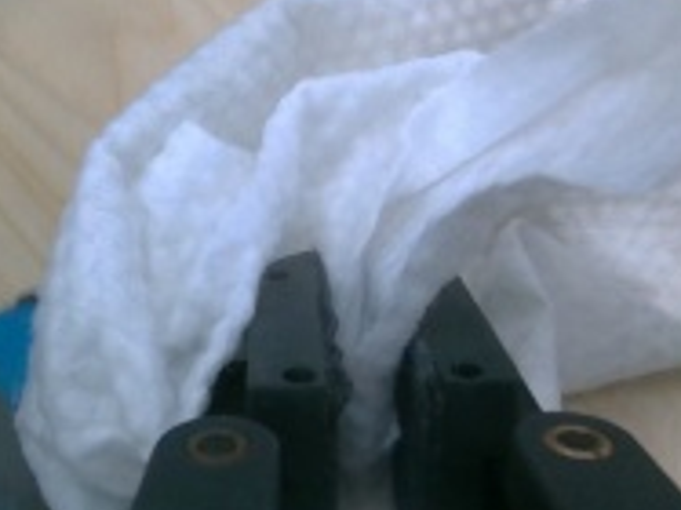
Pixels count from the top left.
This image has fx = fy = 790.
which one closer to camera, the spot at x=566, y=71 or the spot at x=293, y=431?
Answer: the spot at x=293, y=431
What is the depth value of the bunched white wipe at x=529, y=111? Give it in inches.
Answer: 4 inches
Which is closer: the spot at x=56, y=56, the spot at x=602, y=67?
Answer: the spot at x=602, y=67
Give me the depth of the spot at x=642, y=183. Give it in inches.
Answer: 4 inches
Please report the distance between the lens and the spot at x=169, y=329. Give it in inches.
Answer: 3 inches
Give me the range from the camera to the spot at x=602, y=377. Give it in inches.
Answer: 4 inches
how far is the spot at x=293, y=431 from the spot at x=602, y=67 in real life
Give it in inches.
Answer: 2 inches
